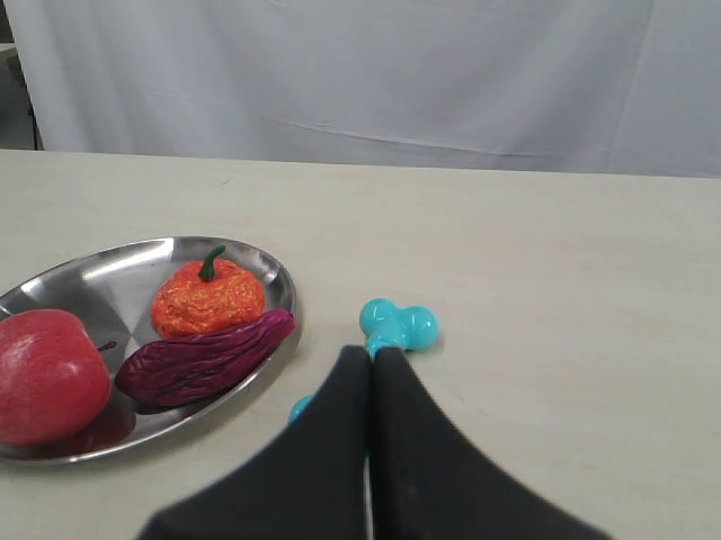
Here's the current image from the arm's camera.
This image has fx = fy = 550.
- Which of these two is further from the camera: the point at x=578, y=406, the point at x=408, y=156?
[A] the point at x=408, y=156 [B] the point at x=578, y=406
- A
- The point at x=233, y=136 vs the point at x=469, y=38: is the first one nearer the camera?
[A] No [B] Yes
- A
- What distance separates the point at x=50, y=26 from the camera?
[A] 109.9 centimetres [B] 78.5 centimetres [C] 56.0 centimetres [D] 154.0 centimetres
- A
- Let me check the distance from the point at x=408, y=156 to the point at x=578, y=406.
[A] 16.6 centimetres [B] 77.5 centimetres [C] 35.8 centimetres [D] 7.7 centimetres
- B
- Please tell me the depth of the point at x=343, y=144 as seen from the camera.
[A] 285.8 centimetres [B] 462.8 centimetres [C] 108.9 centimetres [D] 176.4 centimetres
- C
